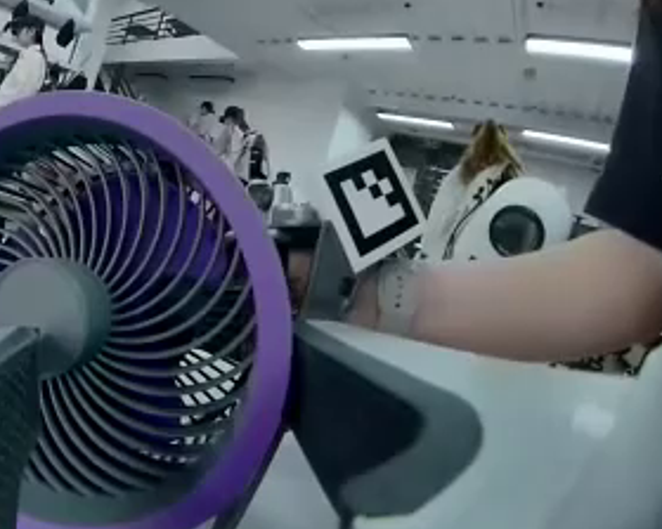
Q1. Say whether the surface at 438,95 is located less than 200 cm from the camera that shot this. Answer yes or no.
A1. No

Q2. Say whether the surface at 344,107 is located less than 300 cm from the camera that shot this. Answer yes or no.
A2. No

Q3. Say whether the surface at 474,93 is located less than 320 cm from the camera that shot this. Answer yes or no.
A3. No

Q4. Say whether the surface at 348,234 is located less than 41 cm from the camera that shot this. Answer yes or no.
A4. Yes

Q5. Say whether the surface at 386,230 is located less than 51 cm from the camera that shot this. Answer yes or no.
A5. Yes

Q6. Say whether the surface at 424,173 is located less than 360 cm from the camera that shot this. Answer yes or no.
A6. No

